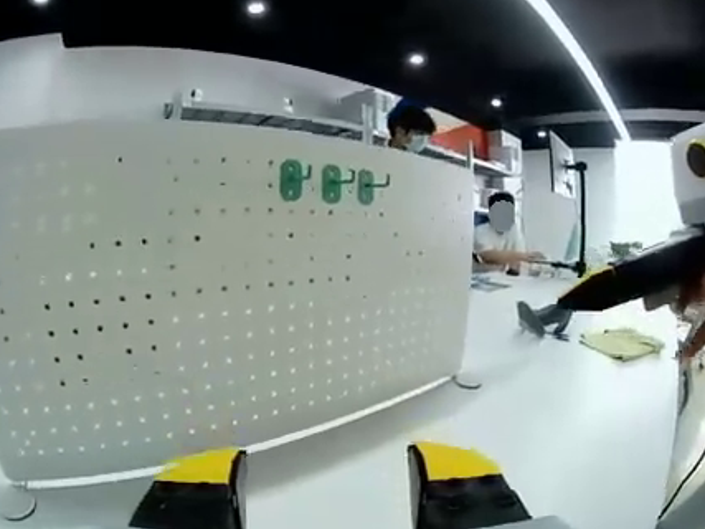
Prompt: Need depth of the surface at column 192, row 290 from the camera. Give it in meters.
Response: 0.312 m

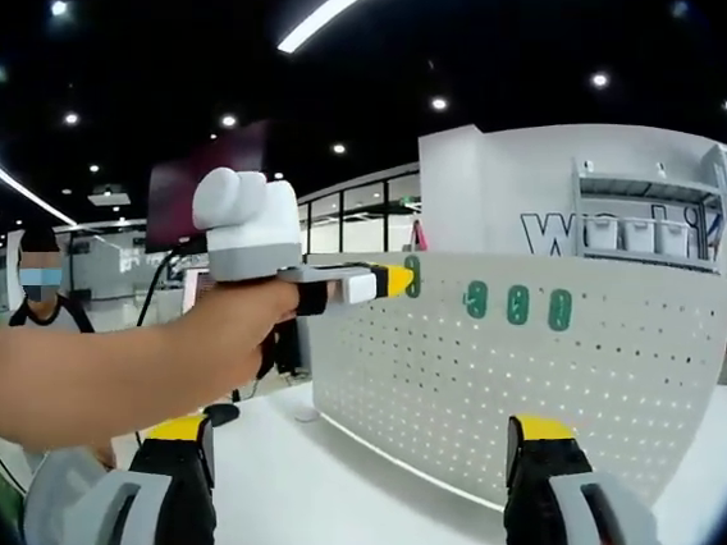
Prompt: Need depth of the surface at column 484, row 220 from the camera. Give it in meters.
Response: 2.448 m

